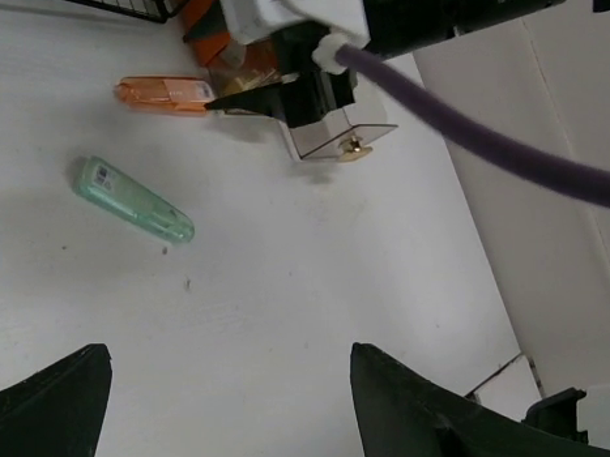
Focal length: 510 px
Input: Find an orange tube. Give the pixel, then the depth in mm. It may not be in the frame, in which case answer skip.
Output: (162, 94), 367 mm
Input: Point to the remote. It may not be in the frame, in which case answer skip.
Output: skip
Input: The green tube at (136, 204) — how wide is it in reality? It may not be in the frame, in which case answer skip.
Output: 26 mm
